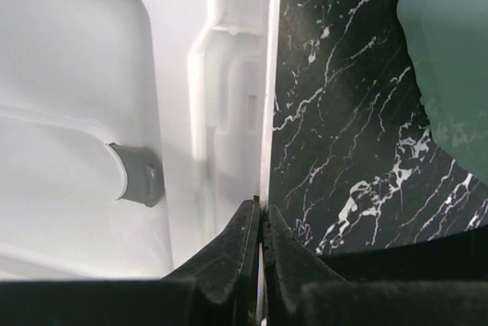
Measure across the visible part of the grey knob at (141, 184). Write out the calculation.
True size ≈ 2.8 cm
Edges: (133, 146), (146, 206)
Apparent size = √((146 − 133)² + (206 − 146)²) = 61 px
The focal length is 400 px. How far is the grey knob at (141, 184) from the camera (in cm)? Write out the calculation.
Distance = focal length × true size ÷ apparent size = 400 × 2.8 ÷ 61 = 18.4 cm
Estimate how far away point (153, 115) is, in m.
0.160
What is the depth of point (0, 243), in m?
0.211
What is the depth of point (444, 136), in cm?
37.2
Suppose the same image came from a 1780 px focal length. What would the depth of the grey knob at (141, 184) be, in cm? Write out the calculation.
Distance = focal length × true size ÷ apparent size = 1780 × 2.8 ÷ 61 = 81.7 cm
